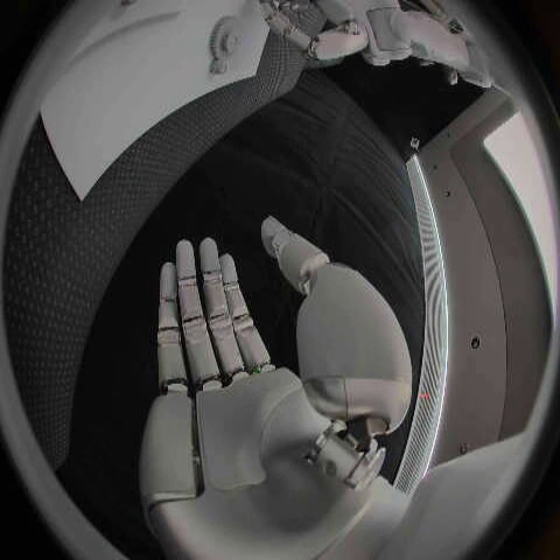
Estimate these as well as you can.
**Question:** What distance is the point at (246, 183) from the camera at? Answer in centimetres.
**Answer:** That's 30.9 cm.

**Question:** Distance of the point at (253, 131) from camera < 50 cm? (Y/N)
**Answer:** Y.

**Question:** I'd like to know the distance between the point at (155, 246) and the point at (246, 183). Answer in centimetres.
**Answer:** Roughly 20.8 cm.

